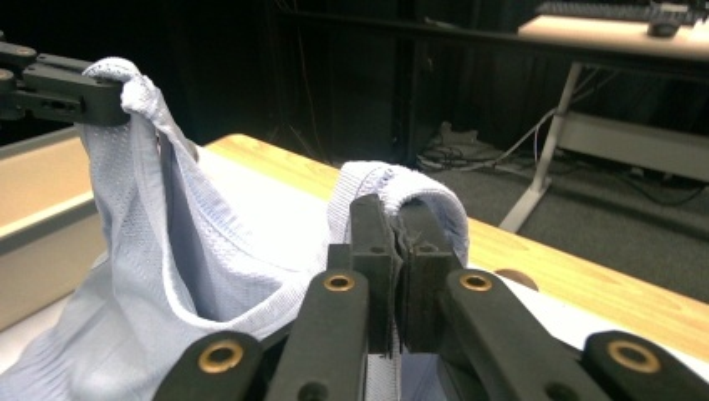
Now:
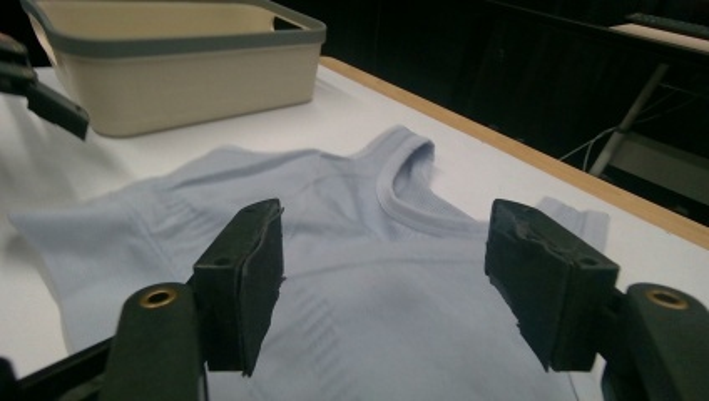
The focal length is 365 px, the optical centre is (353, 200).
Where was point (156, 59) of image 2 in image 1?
out of view
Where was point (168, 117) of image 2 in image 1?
[31, 300]
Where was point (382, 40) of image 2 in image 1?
[311, 73]
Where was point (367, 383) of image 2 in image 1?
out of view
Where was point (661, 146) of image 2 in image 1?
[599, 121]
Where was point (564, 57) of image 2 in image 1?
[493, 50]
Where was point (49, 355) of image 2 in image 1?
out of view
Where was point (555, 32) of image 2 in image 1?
[468, 45]
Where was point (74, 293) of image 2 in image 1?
out of view
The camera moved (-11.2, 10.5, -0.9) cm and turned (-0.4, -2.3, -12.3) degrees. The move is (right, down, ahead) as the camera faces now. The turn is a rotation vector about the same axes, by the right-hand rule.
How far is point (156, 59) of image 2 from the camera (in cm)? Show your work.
Match in image 1: out of view, so can't triangulate
Depth by eye ≈ 30.8 cm
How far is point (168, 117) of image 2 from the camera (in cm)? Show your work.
Match in image 1: (31, 300)
Lens distortion: small
With the camera's turn undone = (31, 300) rotated by (0.4, 2.3, 12.3) degrees = (44, 227)
Disparity in x = 44 - 168 = -124 px
Pixels from centre = 44 - 353 = -309 px
Depth = (focal length · move right - pixels from centre · move ahead) / disparity = (365 · (-11.2) - (-309) · (-0.9)) / (-124) = (-4088 - 278.1) / (-124) = -4366.1 / (-124) = 35.2 cm
